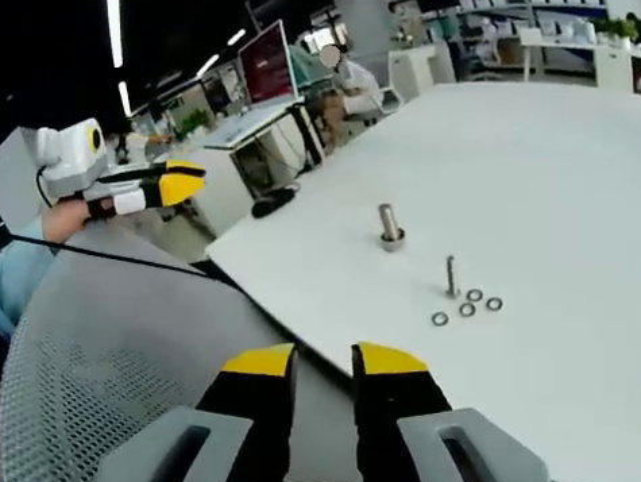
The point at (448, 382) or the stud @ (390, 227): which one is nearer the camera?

the point at (448, 382)

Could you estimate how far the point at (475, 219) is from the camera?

approximately 38.5 cm

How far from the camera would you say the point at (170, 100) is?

approximately 418.2 cm

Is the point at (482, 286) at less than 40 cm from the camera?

yes

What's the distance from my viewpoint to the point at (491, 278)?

approximately 29.8 cm

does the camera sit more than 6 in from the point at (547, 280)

yes

